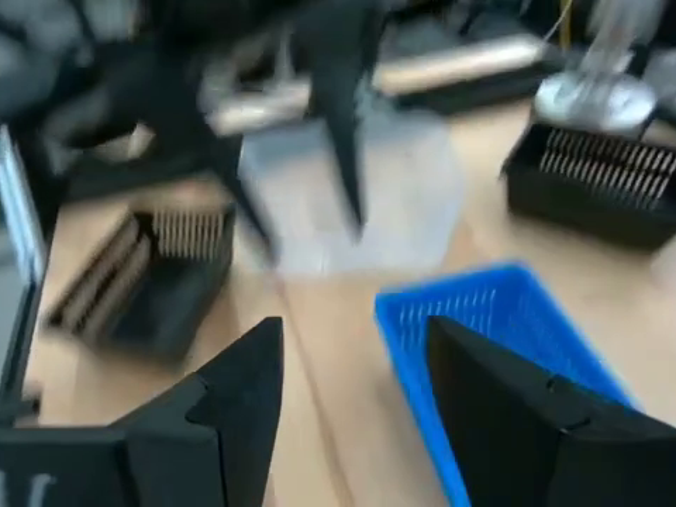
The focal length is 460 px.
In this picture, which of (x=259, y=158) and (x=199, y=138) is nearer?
(x=199, y=138)

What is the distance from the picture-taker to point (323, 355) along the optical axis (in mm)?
362

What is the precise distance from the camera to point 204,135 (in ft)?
0.518

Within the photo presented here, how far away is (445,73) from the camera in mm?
670

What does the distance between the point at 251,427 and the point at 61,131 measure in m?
0.150

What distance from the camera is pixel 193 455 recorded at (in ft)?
0.156

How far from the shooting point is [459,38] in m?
2.823

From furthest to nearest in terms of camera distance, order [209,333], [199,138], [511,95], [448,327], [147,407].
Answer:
[511,95]
[209,333]
[199,138]
[448,327]
[147,407]

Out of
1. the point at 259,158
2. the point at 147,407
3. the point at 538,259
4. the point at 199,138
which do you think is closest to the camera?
the point at 147,407

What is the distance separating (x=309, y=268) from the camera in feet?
1.418

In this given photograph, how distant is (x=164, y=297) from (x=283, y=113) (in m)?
0.328

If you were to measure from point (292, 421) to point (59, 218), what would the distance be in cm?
38.9

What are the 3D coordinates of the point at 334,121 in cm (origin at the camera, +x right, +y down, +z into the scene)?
(-0.2, -4.6, 16.0)

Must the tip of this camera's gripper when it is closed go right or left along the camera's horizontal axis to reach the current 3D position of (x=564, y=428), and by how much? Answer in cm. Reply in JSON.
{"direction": "right", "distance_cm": 2.5}

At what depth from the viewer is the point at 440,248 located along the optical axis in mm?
439

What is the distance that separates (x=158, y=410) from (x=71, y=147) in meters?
0.157

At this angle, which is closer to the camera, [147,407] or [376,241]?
[147,407]

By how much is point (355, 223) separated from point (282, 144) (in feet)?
1.417

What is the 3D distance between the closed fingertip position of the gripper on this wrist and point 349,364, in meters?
0.255

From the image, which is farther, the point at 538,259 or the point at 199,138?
the point at 538,259

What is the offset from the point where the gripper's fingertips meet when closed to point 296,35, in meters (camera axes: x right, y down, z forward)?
(-0.018, -0.094, 0.047)

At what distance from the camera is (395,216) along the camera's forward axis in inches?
18.82

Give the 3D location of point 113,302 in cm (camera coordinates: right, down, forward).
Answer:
(-20.7, 4.5, 40.6)

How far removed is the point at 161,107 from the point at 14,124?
5.0cm

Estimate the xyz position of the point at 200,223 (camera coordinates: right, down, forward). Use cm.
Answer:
(-13.2, -2.9, 42.8)

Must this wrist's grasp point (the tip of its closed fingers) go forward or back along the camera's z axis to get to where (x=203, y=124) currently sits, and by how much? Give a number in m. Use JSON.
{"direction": "forward", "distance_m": 0.047}

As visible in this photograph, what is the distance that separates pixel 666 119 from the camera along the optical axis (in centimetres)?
55.2
